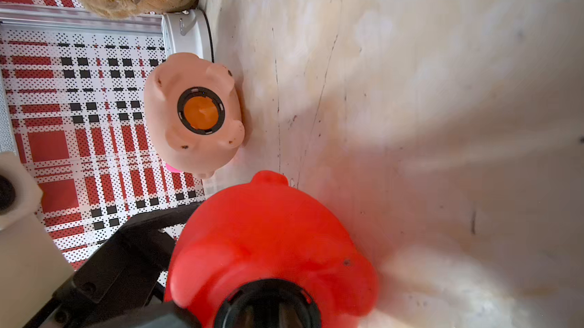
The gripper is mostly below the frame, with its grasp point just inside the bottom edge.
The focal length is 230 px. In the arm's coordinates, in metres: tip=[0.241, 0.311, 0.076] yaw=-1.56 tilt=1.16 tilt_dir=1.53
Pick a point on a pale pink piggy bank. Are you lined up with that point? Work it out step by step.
Pale pink piggy bank: at (191, 100)
Where the gripper would land if lowered straight down: (265, 325)
Offset right in the picture ≈ -0.186 m
Offset up in the picture ≈ 0.070 m
Picture right, in the arm's axes = (cos(yaw), sin(yaw)) = (cos(-1.56), sin(-1.56)) = (0.011, -1.000)
Picture up, in the arm's axes = (-sin(yaw), cos(yaw)) = (1.000, 0.011)
Move = offset right · picture right + offset up · picture up = -0.186 · (0.011, -1.000) + 0.070 · (1.000, 0.011) = (0.068, 0.187) m
Target = tip + move = (0.241, 0.311) + (0.068, 0.187) = (0.309, 0.498) m
Distance to move = √(0.068² + 0.187²) = 0.199 m
Lined up (within 0.02 m)? 0.199 ≥ 0.02, so no
